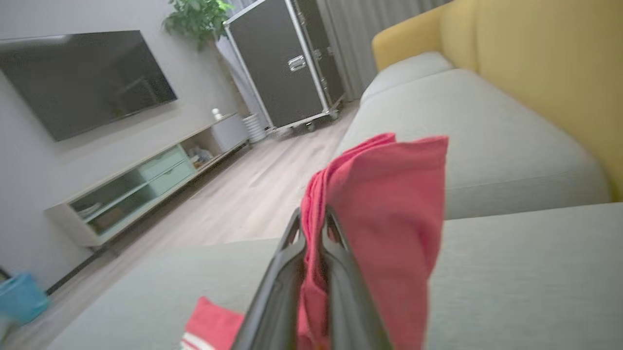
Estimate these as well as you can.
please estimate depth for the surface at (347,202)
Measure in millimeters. Its depth is about 120 millimeters.
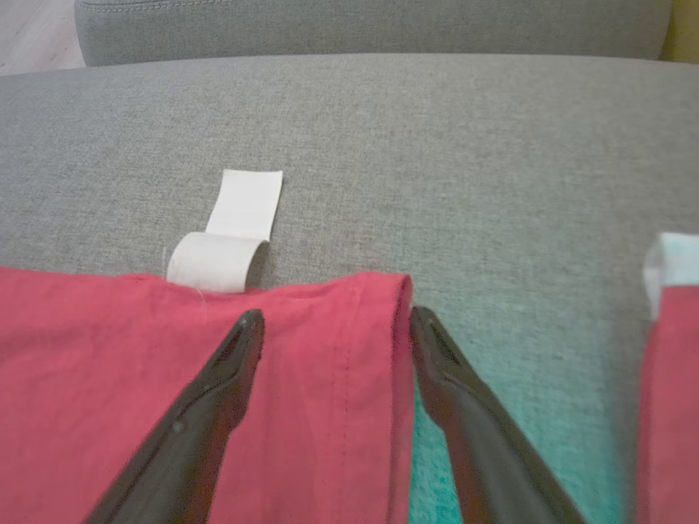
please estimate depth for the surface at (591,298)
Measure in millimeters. Its depth is about 113 millimeters.
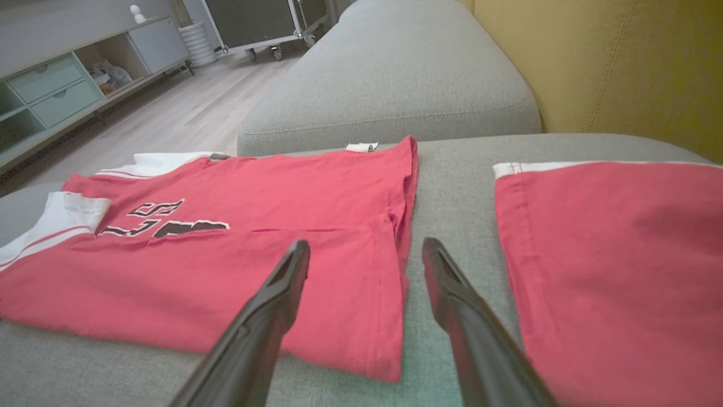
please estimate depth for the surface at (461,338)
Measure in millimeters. Its depth is about 72 millimeters.
